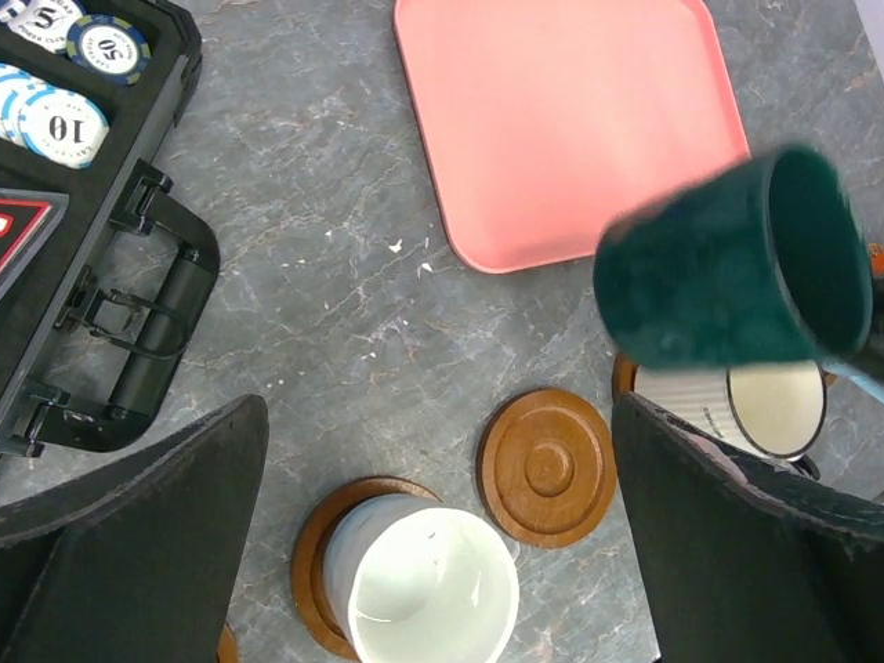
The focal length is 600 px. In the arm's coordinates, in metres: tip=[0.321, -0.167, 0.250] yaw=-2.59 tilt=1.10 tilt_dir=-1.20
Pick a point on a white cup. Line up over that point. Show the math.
White cup: pixel (420, 569)
Where the gripper would land: (306, 431)
Error right in the picture ≈ 0.072 m
Error up in the picture ≈ -0.085 m
Picture right, in the arm's axes = (cos(yaw), sin(yaw)) = (cos(-2.59), sin(-2.59)) = (-0.852, -0.524)
Picture up, in the arm's axes = (-sin(yaw), cos(yaw)) = (0.524, -0.852)
Move = error right × picture right + error up × picture up = 0.072 × (-0.852, -0.524) + (-0.085) × (0.524, -0.852) = (-0.106, 0.035) m
New position = tip + move = (0.321, -0.167) + (-0.106, 0.035) = (0.215, -0.132) m
Length of the move = √((-0.106)² + 0.035²) = 0.112 m
Lined up before moving (within 0.02 m)? 0.112 ≥ 0.02, so no
